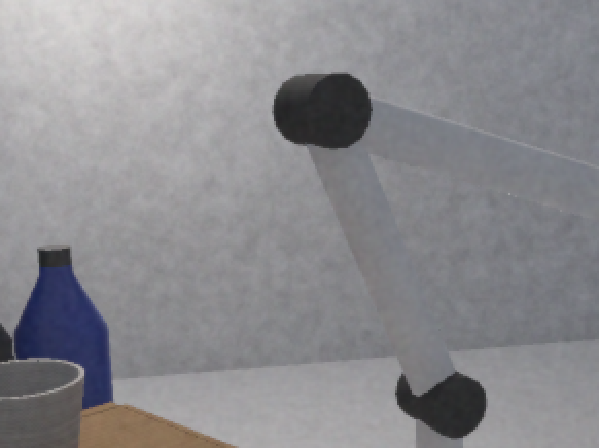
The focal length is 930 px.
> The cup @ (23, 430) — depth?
Maybe 51.5 cm.
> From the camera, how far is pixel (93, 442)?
I'd say 63.9 cm.
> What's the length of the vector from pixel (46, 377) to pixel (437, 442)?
Close to 36.3 cm.
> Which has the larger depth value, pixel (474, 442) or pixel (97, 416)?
My answer is pixel (474, 442).
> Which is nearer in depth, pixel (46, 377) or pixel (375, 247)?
I'd say pixel (46, 377).
